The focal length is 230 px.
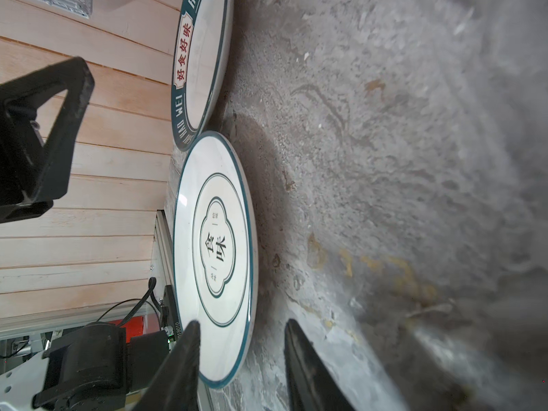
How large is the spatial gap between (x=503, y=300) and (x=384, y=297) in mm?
32

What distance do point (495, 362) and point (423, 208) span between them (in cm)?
4.2

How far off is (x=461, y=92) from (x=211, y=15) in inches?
10.12

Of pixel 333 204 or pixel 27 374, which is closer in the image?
pixel 333 204

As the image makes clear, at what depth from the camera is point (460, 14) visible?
0.079 m

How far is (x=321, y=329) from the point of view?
11.8 centimetres

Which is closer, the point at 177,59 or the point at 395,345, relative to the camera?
the point at 395,345

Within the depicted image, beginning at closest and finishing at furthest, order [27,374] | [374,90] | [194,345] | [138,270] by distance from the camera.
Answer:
[194,345] < [374,90] < [27,374] < [138,270]

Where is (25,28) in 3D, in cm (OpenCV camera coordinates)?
(-37.8, -25.4, 29.2)

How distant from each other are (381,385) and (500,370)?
0.038 m

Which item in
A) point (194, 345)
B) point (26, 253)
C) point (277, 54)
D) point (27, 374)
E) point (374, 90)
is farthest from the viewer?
point (26, 253)

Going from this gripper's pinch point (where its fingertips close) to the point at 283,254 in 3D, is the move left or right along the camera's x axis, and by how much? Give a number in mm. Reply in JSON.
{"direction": "right", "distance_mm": 20}

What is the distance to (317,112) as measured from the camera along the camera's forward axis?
4.88 inches

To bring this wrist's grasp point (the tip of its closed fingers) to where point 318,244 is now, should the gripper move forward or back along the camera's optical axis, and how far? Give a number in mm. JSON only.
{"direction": "forward", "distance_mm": 27}

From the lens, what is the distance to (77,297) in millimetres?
522

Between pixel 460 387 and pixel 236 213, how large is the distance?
142 mm

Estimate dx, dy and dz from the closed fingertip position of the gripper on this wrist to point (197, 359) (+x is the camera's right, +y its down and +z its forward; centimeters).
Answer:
(-0.9, -0.4, -2.5)

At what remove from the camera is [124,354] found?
0.879 ft

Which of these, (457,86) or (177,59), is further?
(177,59)

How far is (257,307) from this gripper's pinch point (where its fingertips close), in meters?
0.072

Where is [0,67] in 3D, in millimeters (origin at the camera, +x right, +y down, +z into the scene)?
(-427, -203, 295)

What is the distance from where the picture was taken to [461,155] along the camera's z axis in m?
0.078

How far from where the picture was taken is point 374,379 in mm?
97

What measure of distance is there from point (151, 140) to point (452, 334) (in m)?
0.523

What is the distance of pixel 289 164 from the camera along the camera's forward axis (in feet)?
0.462

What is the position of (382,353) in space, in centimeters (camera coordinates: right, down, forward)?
(4.0, 5.3, 9.5)

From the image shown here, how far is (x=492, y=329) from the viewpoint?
72 millimetres
